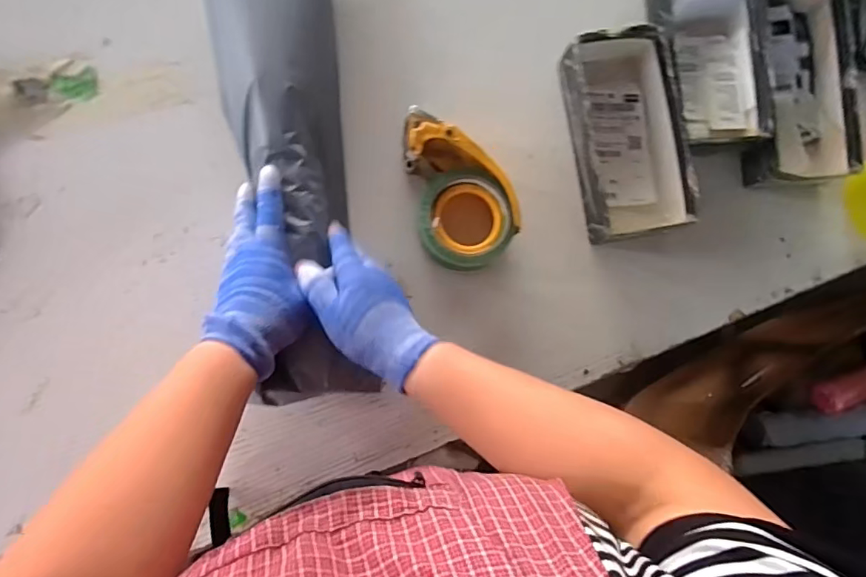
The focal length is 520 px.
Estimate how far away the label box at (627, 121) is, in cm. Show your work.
Opposite edges: (607, 32), (646, 233)
True span ≈ 22.6 cm
Apparent span = √((646 − 607)² + (233 − 32)²) = 205 px
Distance = focal length × true span ÷ apparent span = 520 × 22.6 ÷ 205 = 57.3 cm
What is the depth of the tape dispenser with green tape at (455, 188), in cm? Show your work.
Opposite edges: (422, 109), (457, 271)
True span ≈ 17.0 cm
Apparent span = √((457 − 422)² + (271 − 109)²) = 166 px
Distance = focal length × true span ÷ apparent span = 520 × 17.0 ÷ 166 = 53.3 cm
